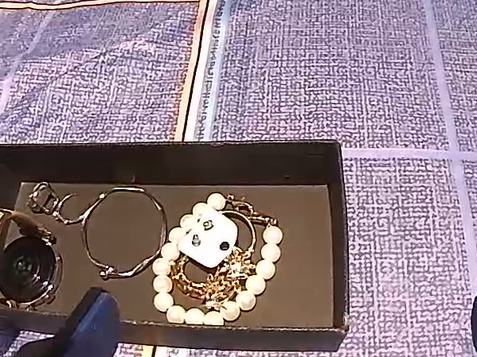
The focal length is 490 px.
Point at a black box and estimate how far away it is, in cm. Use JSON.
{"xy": [291, 184], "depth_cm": 27.3}
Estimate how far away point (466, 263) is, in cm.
24.3
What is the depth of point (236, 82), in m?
0.32
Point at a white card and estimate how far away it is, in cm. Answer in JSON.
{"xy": [207, 242], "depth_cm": 24.6}
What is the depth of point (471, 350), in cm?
21.7
